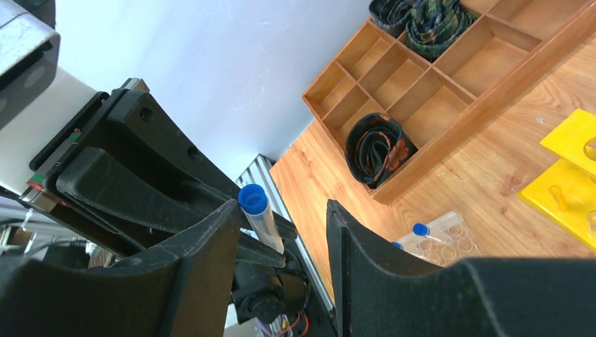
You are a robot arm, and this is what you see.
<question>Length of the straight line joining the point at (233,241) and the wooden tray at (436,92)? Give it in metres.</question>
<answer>It comes to 0.405 m.</answer>
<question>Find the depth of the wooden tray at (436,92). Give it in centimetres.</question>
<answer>Estimated at 43.3 cm.</answer>
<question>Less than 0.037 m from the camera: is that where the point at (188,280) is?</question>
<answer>No</answer>
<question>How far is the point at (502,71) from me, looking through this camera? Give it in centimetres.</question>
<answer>It's 38.0 cm away.</answer>
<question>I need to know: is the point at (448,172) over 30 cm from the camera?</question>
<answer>Yes</answer>
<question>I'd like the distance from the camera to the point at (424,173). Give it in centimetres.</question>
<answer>40.8 cm from the camera.</answer>
